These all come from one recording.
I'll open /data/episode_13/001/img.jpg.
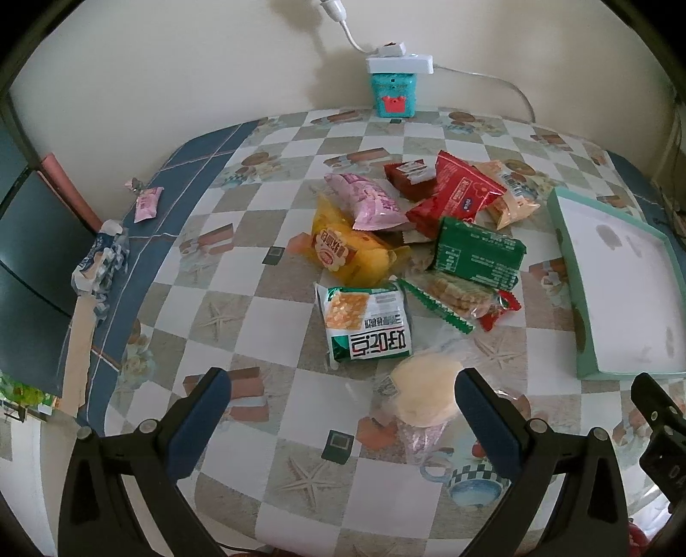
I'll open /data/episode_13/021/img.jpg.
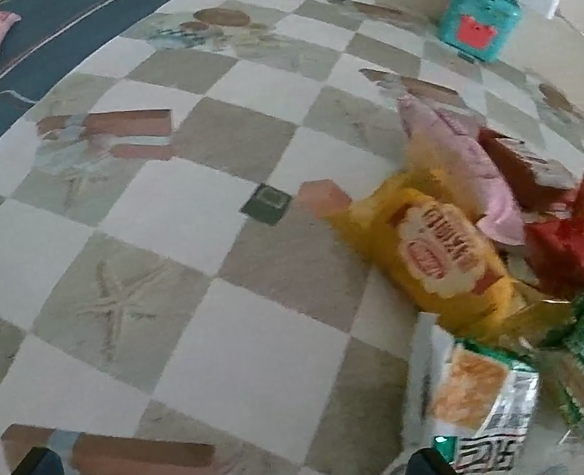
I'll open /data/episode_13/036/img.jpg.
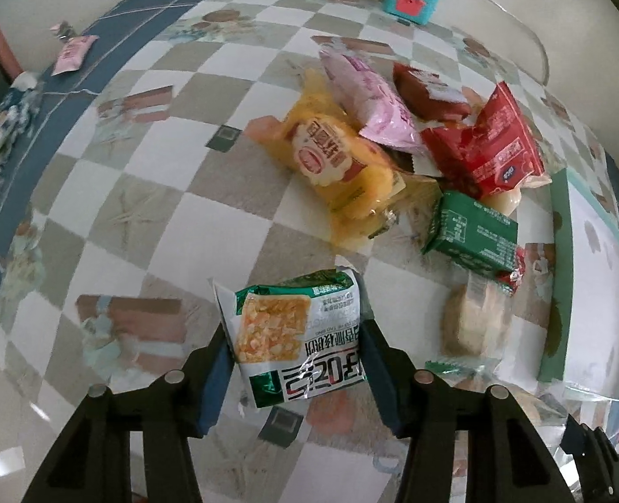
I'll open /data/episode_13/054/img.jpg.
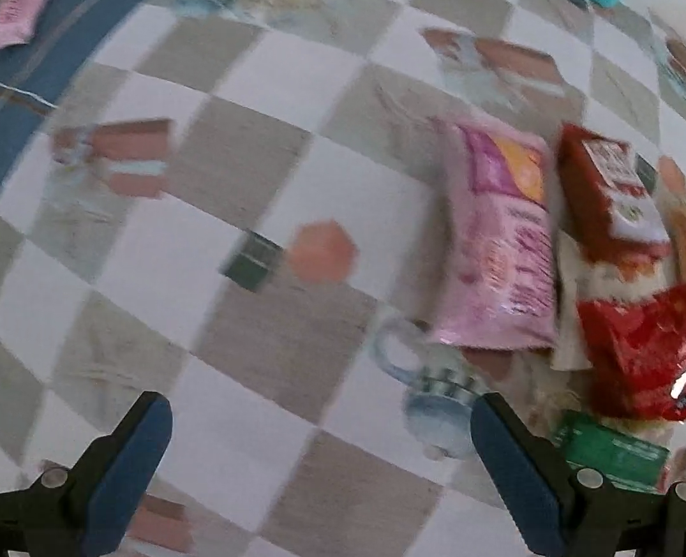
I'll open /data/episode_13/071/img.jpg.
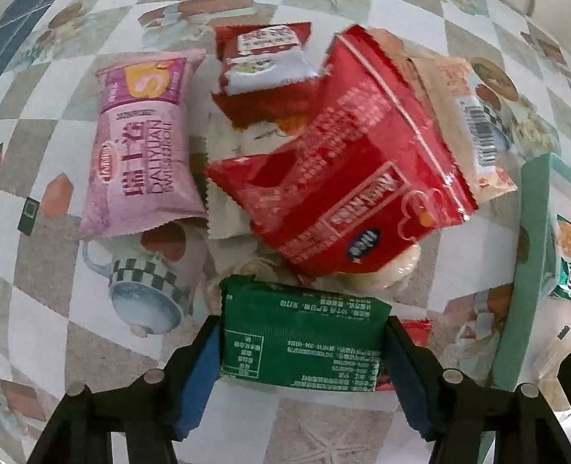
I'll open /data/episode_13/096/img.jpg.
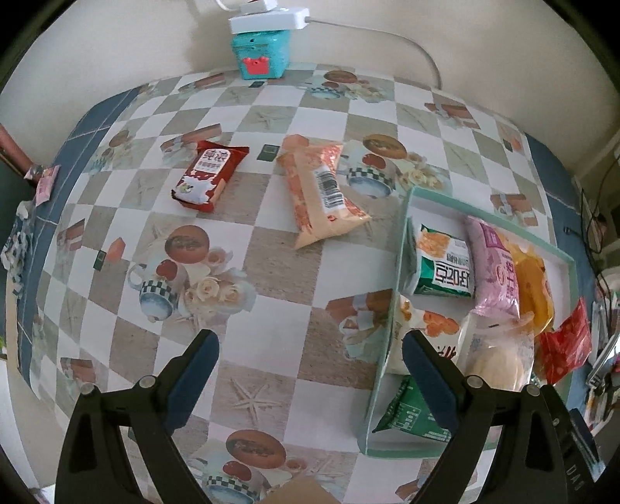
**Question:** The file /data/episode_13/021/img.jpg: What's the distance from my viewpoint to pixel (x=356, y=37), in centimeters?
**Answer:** About 35.0 centimeters from the camera.

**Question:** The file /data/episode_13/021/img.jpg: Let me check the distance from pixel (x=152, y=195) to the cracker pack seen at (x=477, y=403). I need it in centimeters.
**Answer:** That's roughly 17.7 centimeters.

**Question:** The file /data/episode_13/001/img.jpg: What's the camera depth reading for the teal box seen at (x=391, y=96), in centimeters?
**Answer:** 35.5 centimeters.

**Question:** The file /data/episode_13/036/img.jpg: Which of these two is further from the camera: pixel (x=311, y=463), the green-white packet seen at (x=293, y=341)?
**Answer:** Pixel (x=311, y=463) lies farther out.

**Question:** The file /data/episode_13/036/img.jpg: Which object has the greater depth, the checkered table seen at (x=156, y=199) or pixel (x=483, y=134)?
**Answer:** The checkered table seen at (x=156, y=199), I'd say.

